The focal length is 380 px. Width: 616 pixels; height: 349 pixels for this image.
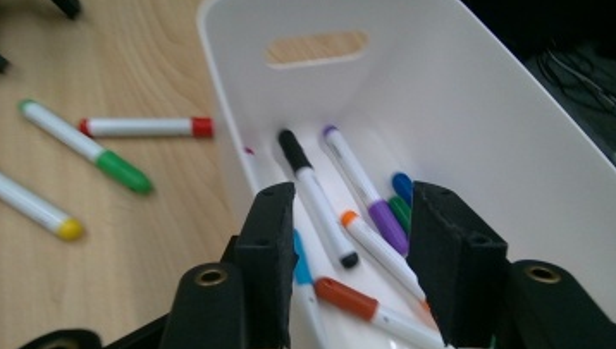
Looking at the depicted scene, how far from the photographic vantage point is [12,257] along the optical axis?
259 millimetres

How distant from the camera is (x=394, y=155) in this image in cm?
34.8

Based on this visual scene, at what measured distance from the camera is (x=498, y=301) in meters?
0.072

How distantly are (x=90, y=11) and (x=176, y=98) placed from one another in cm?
15.4

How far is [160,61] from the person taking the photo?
38.6cm

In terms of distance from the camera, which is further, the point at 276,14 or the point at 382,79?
the point at 382,79

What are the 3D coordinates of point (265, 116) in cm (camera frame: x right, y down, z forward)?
(-3.5, -4.9, 31.5)

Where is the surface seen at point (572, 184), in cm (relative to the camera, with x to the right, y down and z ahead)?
(15.3, 0.6, 21.0)

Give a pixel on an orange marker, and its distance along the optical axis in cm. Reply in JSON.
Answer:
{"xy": [388, 315], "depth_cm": 26.7}

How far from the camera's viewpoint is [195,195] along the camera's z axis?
12.13 inches

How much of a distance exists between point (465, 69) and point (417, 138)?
7.5 cm

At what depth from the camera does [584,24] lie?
5.271 feet

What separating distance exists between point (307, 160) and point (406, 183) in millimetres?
90

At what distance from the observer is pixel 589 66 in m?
1.692

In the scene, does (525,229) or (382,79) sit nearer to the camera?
(525,229)

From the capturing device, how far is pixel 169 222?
0.292 metres

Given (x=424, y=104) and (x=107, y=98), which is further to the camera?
(x=107, y=98)

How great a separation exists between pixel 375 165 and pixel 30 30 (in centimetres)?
36.3
